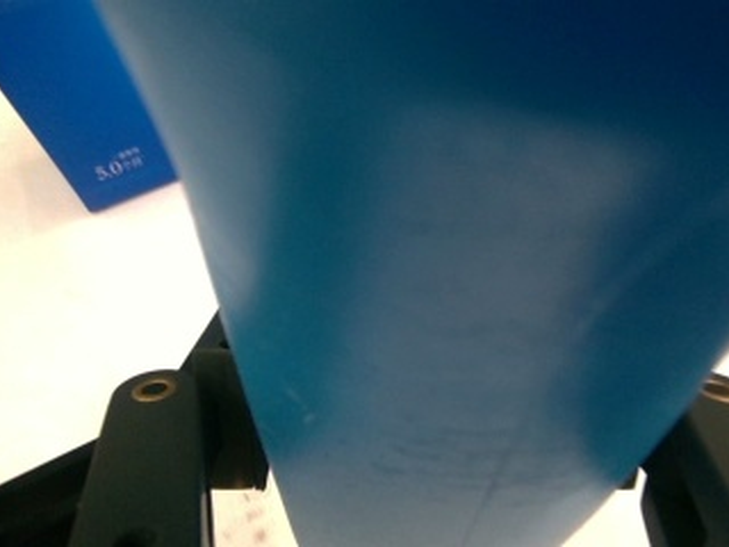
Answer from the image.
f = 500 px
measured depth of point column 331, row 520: 0.085 m.
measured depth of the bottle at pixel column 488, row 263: 0.042 m.
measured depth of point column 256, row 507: 0.236 m.
